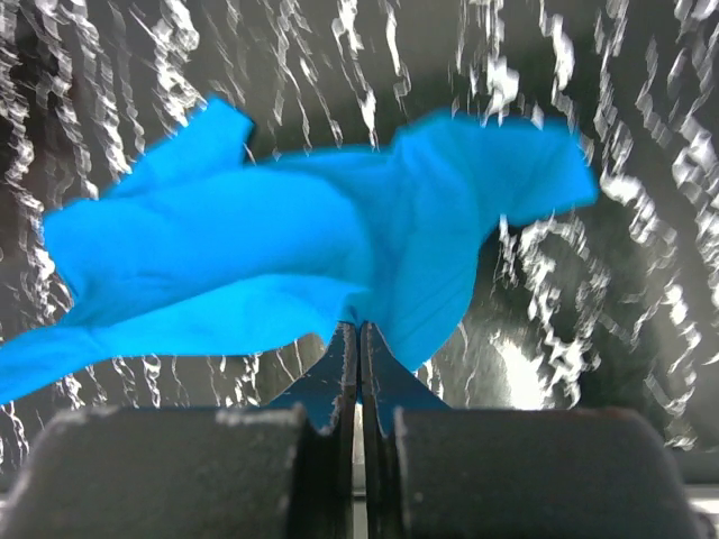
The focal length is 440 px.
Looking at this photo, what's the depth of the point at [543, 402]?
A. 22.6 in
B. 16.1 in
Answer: B.
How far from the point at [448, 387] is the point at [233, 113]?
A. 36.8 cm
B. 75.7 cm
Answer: A.
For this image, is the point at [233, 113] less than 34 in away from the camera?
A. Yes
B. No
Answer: A.
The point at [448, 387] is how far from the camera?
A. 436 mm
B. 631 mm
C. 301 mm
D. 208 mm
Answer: A.
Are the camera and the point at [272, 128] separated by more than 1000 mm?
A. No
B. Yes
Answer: A.
